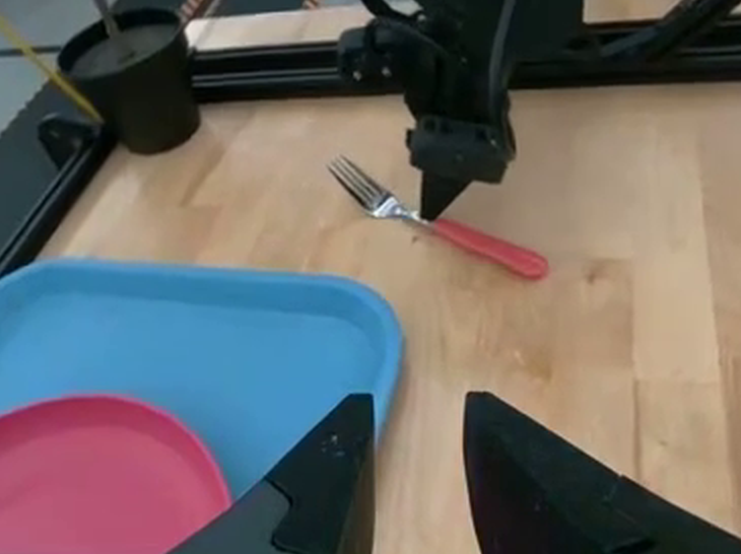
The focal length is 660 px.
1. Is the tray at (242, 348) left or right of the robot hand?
left
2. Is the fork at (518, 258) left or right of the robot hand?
right
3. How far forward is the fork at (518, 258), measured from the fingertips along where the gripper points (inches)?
13.5 inches
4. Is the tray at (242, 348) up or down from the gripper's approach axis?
down
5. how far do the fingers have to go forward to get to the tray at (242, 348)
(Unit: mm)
328 millimetres
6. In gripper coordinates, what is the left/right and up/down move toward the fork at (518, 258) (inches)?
right 3.9 inches and down 2.5 inches
